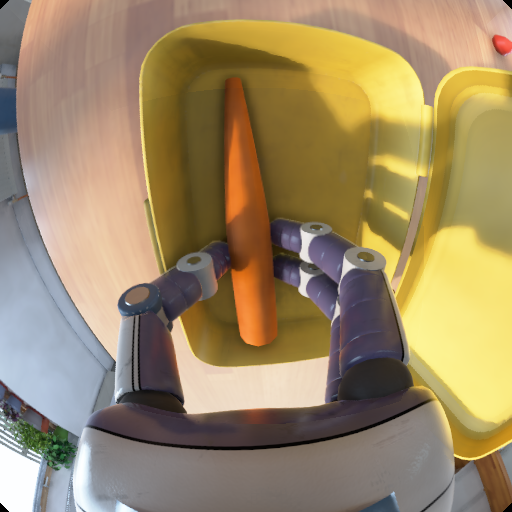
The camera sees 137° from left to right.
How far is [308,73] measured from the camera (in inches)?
3.57

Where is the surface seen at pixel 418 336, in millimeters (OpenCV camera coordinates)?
(128, 63, 127)

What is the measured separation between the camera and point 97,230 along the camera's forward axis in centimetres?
13.1

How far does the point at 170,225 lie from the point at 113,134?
0.254 ft

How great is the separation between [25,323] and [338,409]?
1.71 metres

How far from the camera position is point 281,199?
13.0 centimetres

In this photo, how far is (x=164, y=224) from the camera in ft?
0.32

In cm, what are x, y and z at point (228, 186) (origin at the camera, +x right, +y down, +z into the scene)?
(-1.3, -3.4, 10.0)

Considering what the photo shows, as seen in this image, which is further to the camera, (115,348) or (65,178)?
(115,348)

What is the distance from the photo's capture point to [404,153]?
3.61 inches

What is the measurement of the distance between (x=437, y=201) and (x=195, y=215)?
0.15 meters

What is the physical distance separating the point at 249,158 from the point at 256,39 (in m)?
0.06

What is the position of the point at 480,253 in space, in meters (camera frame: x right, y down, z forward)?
(0.132, -0.001, 0.076)

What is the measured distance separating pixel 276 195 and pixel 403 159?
8.2 centimetres

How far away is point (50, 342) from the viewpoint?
3.076ft

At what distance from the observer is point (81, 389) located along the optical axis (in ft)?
3.59

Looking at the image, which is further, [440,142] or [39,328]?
[39,328]

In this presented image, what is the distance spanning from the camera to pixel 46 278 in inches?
39.74

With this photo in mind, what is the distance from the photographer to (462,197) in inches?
3.24

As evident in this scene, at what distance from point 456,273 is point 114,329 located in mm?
298

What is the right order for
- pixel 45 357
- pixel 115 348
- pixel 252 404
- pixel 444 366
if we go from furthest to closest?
pixel 45 357 > pixel 252 404 > pixel 115 348 > pixel 444 366

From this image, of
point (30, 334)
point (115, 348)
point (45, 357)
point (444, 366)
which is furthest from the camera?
point (45, 357)

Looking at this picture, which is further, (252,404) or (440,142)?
(252,404)
